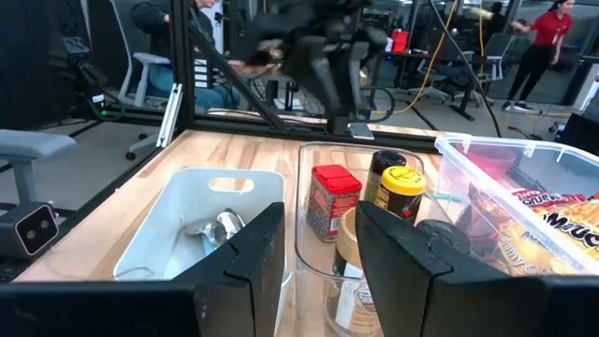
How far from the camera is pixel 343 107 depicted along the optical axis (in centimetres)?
35.6

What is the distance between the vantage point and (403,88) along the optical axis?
4.096 m

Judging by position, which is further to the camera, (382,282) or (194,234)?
(194,234)

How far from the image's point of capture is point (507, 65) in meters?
4.035

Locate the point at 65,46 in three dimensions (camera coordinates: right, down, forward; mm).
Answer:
(-530, -279, 692)

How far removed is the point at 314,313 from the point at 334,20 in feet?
0.972

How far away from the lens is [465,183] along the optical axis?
35.4 cm

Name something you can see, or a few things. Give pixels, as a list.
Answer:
- clear tray [314, 248]

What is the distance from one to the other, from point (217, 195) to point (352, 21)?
0.879 ft

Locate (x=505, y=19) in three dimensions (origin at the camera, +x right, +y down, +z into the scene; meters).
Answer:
(2.581, -1.850, 3.758)

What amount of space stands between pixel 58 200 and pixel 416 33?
390.1 centimetres

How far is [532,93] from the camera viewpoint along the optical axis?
413.9 centimetres

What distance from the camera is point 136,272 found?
0.873 ft

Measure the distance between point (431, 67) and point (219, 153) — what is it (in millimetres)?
3900

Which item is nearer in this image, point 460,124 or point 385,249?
point 385,249

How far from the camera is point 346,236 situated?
10.02 inches

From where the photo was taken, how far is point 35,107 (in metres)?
2.801

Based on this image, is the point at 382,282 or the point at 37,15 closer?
the point at 382,282
